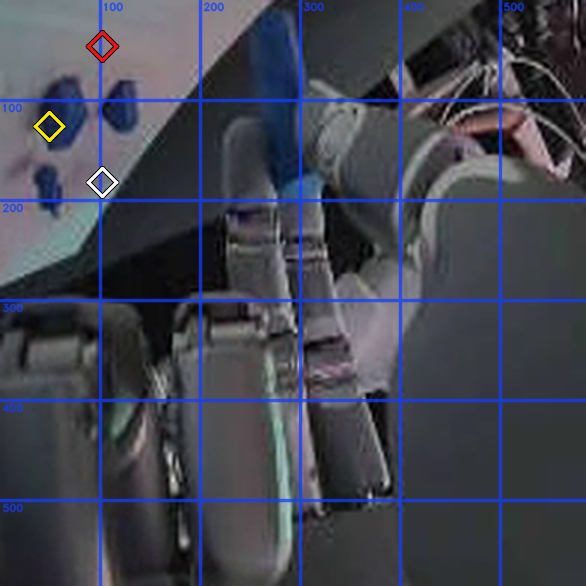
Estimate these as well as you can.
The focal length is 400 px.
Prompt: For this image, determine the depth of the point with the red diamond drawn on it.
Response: about 0.166 meters

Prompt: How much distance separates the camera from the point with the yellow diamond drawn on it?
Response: about 0.165 meters

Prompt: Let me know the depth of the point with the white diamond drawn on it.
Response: about 0.293 meters

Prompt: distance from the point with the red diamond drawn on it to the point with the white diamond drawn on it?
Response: about 0.141 meters

